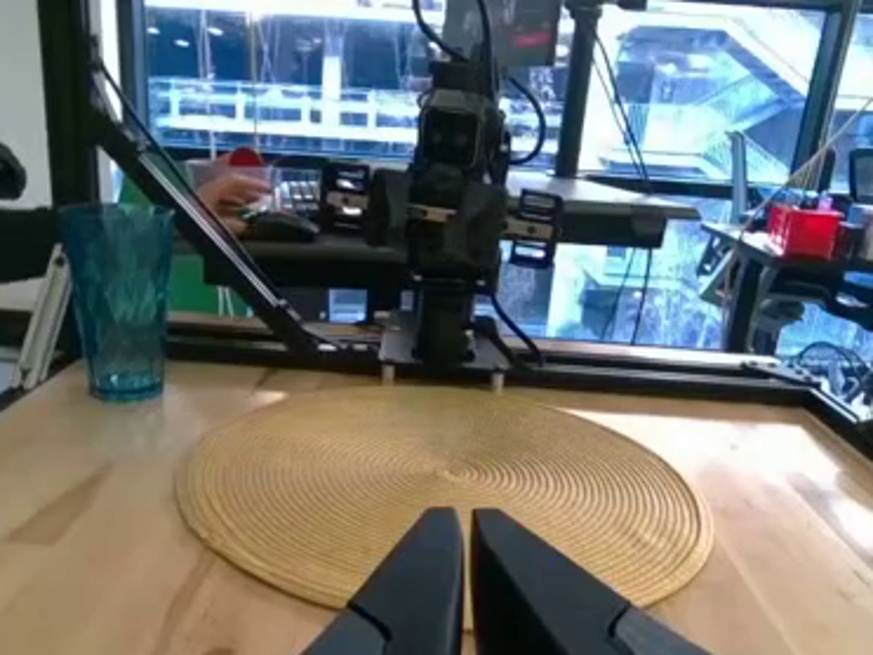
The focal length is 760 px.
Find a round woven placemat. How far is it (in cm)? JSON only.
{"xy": [309, 484], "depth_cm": 52.3}
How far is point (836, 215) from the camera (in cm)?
224.8
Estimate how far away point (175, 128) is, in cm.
321.2
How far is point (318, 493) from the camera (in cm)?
51.3
